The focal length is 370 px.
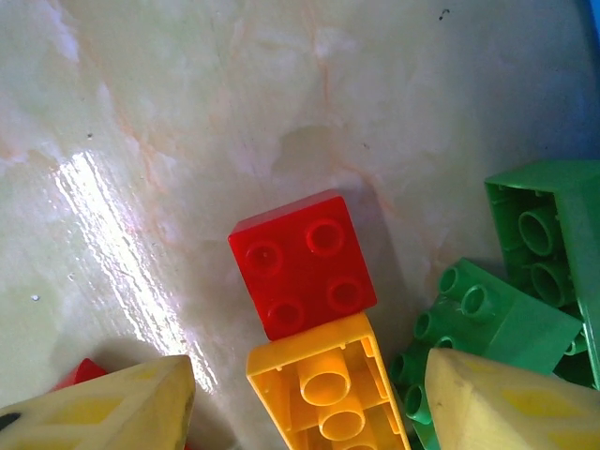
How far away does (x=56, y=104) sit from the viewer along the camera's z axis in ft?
0.338

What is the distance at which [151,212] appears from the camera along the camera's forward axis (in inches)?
4.34

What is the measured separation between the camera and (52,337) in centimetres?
11.6

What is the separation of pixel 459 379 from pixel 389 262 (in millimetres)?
48

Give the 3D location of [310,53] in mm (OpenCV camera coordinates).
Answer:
(2, -49, 104)

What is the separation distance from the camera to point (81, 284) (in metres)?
0.114

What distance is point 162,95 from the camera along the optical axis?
0.341ft

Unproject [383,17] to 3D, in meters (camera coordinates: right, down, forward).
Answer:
(0.023, -0.059, 0.102)

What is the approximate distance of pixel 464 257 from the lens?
4.61 inches

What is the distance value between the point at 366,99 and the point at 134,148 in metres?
0.069

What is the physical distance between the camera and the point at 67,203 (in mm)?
109

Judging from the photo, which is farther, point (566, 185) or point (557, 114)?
point (557, 114)

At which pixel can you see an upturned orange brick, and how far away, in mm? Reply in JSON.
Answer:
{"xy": [329, 388], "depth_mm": 95}

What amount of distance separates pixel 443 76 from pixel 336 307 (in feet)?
0.241

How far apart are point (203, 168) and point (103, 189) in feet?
0.101

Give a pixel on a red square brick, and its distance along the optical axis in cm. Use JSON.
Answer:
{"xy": [301, 262], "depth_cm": 9.3}

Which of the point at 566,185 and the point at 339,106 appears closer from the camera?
the point at 566,185

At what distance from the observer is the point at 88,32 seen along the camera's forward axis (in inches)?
3.93
